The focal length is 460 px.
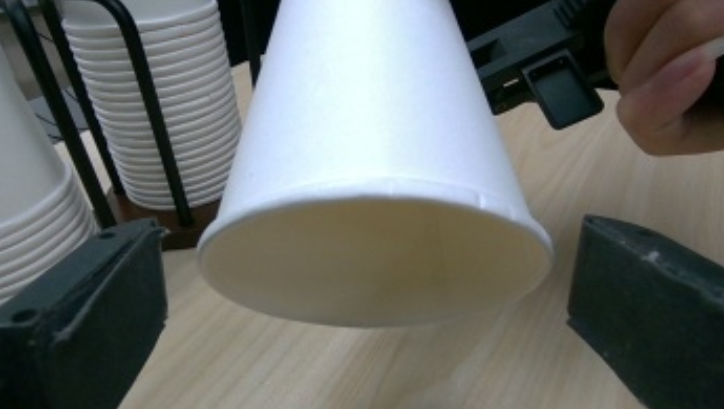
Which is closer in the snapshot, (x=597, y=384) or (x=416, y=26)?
(x=416, y=26)

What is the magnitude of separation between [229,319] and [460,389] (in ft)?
0.32

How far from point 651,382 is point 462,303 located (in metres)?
0.04

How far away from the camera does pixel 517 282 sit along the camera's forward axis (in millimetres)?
97

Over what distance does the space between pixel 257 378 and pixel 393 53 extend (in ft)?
0.43

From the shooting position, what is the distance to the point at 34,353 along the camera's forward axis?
0.177 feet

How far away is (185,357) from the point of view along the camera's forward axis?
17.7 centimetres

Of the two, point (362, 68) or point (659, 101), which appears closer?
point (362, 68)

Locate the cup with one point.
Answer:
(370, 139)

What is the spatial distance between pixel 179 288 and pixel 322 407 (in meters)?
0.09

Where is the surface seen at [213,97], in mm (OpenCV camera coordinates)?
(-75, -54, 224)

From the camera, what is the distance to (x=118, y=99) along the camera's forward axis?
0.671 ft

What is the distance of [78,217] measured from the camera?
0.631 ft

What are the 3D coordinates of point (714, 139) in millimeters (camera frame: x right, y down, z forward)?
(107, -20, 145)

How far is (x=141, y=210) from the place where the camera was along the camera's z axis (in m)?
0.24

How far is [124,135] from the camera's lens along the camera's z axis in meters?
0.22

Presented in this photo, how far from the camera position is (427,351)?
0.18 m

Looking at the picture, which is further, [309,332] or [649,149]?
[309,332]
